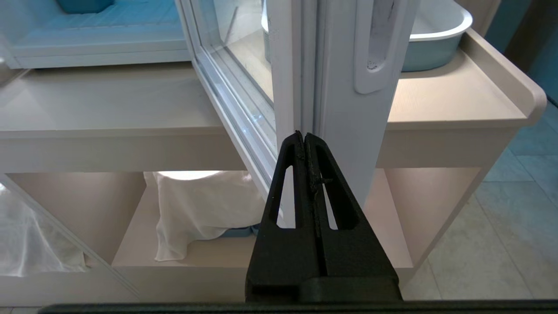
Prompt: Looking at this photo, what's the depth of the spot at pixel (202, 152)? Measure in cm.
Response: The depth of the spot at pixel (202, 152) is 42.6 cm.

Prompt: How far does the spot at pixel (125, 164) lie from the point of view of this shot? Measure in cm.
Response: The range from the camera to the spot at pixel (125, 164) is 45.5 cm.

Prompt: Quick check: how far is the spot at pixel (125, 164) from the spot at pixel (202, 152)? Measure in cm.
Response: The spot at pixel (125, 164) and the spot at pixel (202, 152) sit about 13.6 cm from each other.

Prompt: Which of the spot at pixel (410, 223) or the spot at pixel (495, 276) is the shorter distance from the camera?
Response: Measured from the camera, the closer of the spot at pixel (410, 223) and the spot at pixel (495, 276) is the spot at pixel (410, 223).

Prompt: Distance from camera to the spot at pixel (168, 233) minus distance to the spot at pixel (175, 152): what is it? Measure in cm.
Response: The spot at pixel (168, 233) is farther from the camera than the spot at pixel (175, 152) by 33.0 cm.

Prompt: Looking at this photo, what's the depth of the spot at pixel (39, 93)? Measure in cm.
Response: The distance from the camera to the spot at pixel (39, 93) is 46.7 cm.

